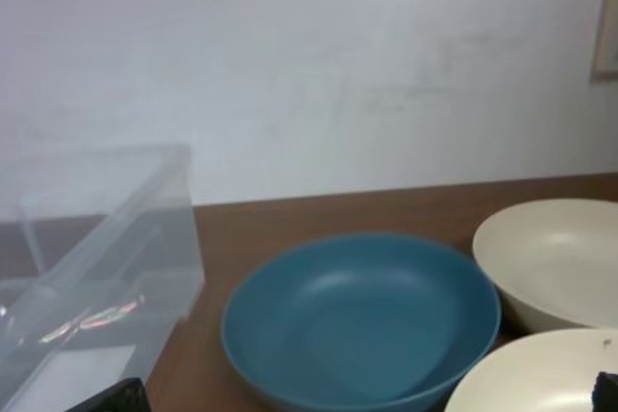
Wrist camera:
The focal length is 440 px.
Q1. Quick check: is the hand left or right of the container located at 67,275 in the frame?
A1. Right

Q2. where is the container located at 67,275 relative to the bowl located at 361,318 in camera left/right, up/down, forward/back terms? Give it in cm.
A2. Left: 15.9 cm; up: 4.7 cm; back: 13.7 cm

